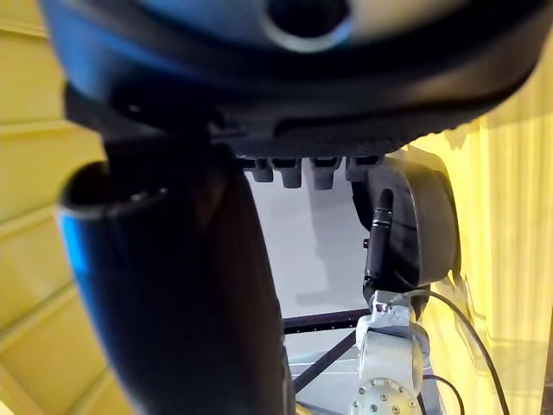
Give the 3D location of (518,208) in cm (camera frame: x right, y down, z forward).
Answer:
(14.9, -0.3, 16.4)

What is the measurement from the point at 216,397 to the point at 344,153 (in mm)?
73

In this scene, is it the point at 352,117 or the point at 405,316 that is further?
the point at 405,316

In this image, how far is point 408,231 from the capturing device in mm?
294

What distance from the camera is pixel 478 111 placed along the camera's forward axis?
2.60 inches

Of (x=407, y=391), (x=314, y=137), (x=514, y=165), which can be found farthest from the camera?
(x=407, y=391)

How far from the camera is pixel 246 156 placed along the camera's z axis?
0.252 ft

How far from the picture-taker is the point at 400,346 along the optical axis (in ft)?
0.90

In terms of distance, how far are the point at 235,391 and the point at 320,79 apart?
71 mm

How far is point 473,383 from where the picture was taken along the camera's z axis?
25.8 centimetres

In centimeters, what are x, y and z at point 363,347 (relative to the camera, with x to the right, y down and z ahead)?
(8.7, 14.6, 28.2)

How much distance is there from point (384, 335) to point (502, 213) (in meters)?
0.18

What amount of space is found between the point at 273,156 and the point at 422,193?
0.22m

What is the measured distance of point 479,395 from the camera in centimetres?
25.3

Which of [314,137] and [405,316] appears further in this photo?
[405,316]

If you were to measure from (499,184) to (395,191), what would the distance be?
14.5 cm

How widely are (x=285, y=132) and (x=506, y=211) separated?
0.586 feet

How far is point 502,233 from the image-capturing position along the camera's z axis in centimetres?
17.5

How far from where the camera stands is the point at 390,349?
0.893 feet

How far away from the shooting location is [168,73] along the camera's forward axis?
48mm

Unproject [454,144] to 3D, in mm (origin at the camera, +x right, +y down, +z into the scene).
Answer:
(142, -56, 215)

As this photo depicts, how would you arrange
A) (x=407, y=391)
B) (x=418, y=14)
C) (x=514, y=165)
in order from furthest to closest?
(x=407, y=391) → (x=514, y=165) → (x=418, y=14)

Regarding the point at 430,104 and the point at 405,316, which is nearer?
the point at 430,104
